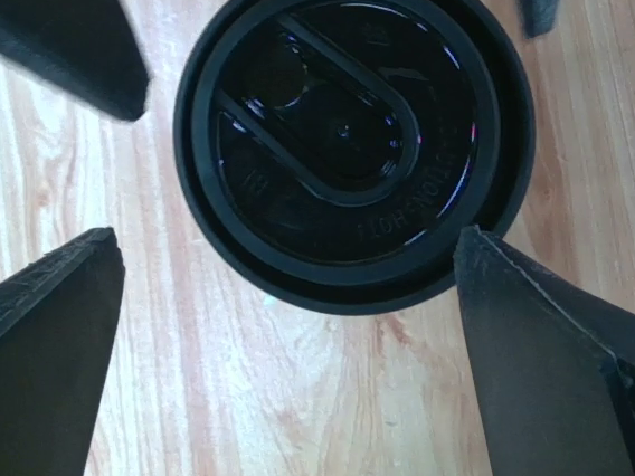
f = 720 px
Prompt: Let me know the depth of point (x=539, y=102).
Response: 10.2 inches

Prompt: Which of the round black lid near (x=353, y=131) and point (x=500, y=335) is at the front, depth-wise?
Response: point (x=500, y=335)

Prompt: Range to point (x=115, y=8)?
Response: 5.2 inches

Prompt: Which object, point (x=177, y=77) or point (x=373, y=279), has more distance to the camera?
Response: point (x=177, y=77)

Prompt: Please report the distance between the lens and point (x=64, y=116).
Response: 11.2 inches

Prompt: Find the depth of point (x=538, y=211).
Response: 10.3 inches

Prompt: Let me check the distance from point (x=177, y=77) to point (x=373, y=279).
Response: 5.8 inches

